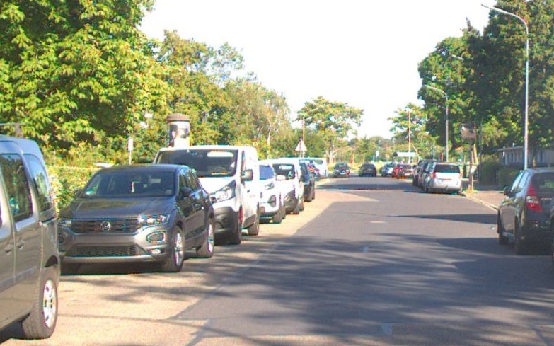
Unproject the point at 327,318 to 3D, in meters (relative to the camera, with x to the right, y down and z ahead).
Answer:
(0.53, 1.43, 11.80)

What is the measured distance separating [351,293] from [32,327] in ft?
15.6

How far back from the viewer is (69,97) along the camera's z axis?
2874 cm

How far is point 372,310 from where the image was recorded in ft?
40.8

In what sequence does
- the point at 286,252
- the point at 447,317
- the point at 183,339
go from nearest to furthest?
the point at 183,339 < the point at 447,317 < the point at 286,252

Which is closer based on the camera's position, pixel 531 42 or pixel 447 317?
pixel 447 317

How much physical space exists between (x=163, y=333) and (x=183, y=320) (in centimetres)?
84

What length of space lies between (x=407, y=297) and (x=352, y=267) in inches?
167

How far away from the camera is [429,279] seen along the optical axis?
1573 cm

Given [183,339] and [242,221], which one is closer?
[183,339]

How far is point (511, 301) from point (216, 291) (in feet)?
12.9

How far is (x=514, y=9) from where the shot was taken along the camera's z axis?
56635 millimetres

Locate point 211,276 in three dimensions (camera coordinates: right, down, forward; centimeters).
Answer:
(-93, 144, 1688)

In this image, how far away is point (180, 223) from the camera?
55.1 feet

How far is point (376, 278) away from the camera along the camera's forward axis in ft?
52.9

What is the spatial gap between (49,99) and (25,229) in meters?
23.6

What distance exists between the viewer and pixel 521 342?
32.6 feet

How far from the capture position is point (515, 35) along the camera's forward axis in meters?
56.5

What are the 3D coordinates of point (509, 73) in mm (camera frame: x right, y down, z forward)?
(11937, -4898, 58041)

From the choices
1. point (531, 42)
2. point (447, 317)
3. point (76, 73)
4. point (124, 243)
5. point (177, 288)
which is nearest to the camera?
point (447, 317)

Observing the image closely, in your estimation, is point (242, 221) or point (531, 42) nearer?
point (242, 221)

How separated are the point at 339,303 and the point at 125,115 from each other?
58.0ft

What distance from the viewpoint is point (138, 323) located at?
38.8 feet
